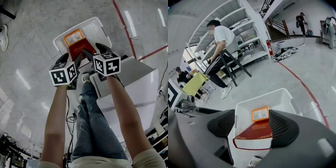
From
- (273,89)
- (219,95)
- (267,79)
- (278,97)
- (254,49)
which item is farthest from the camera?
(254,49)

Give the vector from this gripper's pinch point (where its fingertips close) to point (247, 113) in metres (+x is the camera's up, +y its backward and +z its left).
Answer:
(-0.194, -0.267, 0.032)

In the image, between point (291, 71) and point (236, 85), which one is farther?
point (236, 85)

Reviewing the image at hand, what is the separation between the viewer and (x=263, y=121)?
31.3 cm

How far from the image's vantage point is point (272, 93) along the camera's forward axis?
0.955ft

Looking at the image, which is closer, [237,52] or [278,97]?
[278,97]

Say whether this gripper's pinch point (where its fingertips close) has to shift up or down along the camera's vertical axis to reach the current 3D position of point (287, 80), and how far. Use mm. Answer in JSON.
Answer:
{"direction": "up", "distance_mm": 102}

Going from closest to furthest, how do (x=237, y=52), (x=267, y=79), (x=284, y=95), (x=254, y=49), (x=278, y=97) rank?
(x=284, y=95)
(x=278, y=97)
(x=267, y=79)
(x=237, y=52)
(x=254, y=49)

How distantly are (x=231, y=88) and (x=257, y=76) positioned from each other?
0.568 m

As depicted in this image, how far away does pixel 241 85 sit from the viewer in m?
0.882

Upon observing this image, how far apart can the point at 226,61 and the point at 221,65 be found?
0.102m

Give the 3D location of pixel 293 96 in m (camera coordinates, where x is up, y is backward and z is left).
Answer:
(-0.116, -0.376, -0.390)

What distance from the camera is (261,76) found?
2.643 feet

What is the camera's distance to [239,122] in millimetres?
264

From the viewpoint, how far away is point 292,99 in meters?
0.203

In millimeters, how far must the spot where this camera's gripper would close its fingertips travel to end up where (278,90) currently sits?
240

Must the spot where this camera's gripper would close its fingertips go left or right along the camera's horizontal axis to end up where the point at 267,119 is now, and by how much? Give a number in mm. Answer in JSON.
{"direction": "right", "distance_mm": 126}

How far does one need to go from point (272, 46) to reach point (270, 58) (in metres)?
0.662

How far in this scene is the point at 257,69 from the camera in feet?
3.412

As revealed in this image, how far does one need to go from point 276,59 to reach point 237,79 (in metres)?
0.955

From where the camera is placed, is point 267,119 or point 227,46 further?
point 227,46

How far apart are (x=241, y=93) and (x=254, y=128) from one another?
544 mm

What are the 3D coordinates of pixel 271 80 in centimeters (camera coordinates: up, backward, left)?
(4.2, -63.8, -26.5)

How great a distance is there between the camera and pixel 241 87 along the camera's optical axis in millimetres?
843

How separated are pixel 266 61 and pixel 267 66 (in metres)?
0.252

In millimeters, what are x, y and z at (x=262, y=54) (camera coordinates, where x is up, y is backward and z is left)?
(742, -1137, -279)

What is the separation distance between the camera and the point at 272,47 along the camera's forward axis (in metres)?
1.387
